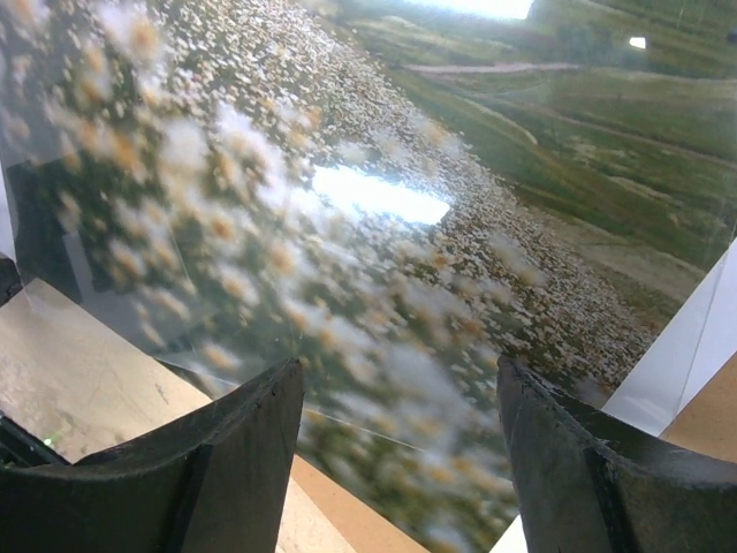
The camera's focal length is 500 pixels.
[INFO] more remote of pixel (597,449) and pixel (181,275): Pixel (181,275).
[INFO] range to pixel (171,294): 222 millimeters.
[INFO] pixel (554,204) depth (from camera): 122 millimeters.
